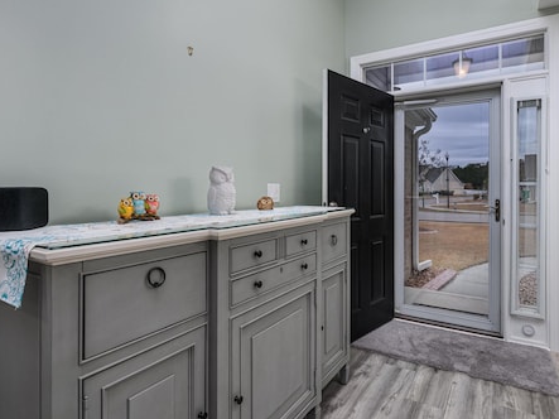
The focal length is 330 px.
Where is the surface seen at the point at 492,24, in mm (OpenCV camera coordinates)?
(1762, -1525, 2375)

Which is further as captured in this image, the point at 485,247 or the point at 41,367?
the point at 485,247

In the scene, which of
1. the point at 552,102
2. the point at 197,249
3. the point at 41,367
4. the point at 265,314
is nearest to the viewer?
the point at 41,367

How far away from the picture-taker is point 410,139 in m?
3.02

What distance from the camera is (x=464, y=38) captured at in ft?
8.20

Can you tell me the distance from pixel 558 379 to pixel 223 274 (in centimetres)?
227

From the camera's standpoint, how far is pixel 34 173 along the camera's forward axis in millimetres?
1283

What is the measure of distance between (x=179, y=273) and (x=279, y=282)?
0.49 m

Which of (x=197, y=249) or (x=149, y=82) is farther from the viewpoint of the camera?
(x=149, y=82)

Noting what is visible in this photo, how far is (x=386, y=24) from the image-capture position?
9.58 ft

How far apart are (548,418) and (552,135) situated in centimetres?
186

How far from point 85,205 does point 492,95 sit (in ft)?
9.78

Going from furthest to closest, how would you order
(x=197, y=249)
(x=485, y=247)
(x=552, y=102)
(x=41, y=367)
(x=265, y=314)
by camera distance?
1. (x=485, y=247)
2. (x=552, y=102)
3. (x=265, y=314)
4. (x=197, y=249)
5. (x=41, y=367)

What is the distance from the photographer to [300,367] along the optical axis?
1.64m

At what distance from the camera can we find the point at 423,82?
2.81 meters

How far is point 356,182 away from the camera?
2604mm

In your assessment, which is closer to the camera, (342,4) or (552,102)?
(552,102)

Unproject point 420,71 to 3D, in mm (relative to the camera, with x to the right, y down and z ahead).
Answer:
(1331, -1294, 2827)

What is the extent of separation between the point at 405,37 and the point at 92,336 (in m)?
3.15

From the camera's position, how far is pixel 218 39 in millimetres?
1890

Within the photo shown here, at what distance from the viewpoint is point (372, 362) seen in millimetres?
2364

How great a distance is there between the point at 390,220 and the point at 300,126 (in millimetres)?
1225

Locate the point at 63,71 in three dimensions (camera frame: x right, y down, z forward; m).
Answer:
(-0.79, -0.52, 1.33)
